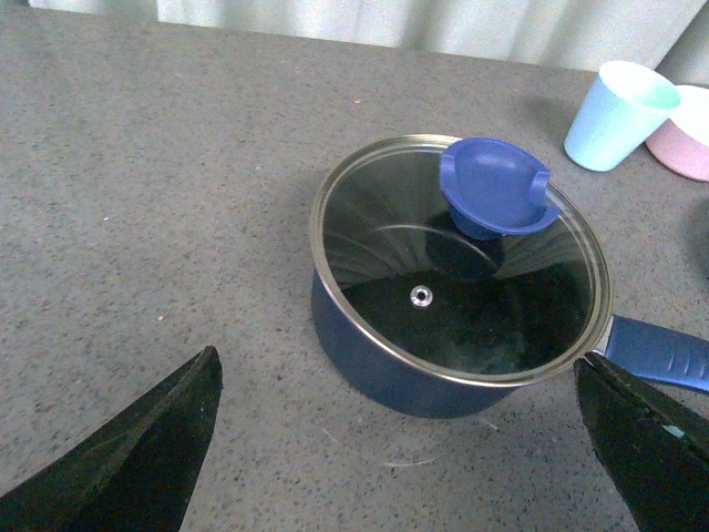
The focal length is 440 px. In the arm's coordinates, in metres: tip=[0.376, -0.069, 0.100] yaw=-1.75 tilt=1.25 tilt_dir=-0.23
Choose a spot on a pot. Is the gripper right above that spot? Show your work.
Pot: at (439, 320)
Going straight down, the gripper lands at: (310, 528)
Error right in the picture ~ 0.078 m
Error up in the picture ~ 0.129 m
Picture right, in the arm's axes = (cos(yaw), sin(yaw)) = (cos(-1.75), sin(-1.75)) = (-0.178, -0.984)
Picture up, in the arm's axes = (-sin(yaw), cos(yaw)) = (0.984, -0.178)
Move = error right * picture right + error up * picture up = 0.078 * (-0.178, -0.984) + 0.129 * (0.984, -0.178) = (0.113, -0.100) m
Target = tip + move = (0.376, -0.069) + (0.113, -0.100) = (0.489, -0.169) m
Length of the move = sqrt(0.113**2 + (-0.100)**2) = 0.151 m
Lined up (within 0.02 m)? 0.151 >= 0.02, so no
